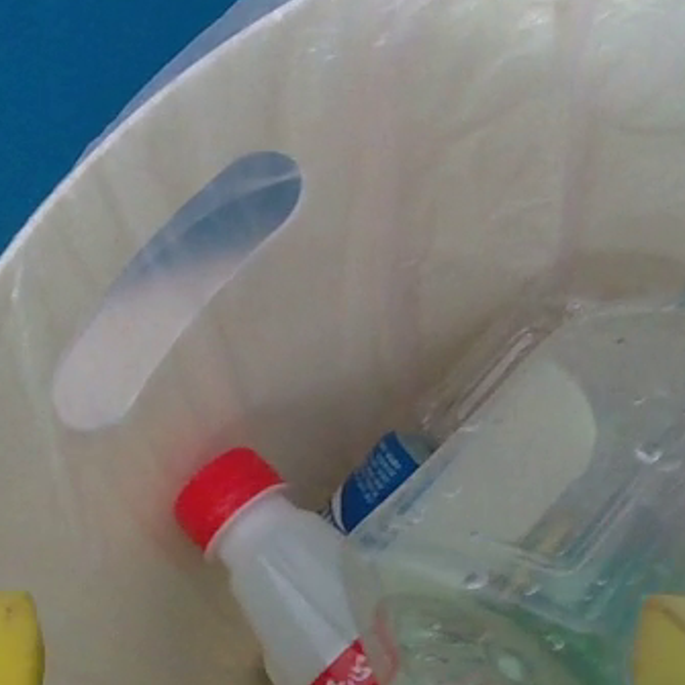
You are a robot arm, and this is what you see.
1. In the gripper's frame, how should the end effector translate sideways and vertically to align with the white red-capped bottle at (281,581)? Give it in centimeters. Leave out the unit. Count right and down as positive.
(-1.4, 7.6)
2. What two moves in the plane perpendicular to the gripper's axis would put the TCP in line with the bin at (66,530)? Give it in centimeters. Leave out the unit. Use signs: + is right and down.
(-6.7, 5.7)
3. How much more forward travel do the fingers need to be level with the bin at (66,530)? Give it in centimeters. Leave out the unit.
8.7
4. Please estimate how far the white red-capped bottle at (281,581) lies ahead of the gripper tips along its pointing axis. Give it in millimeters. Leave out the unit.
90
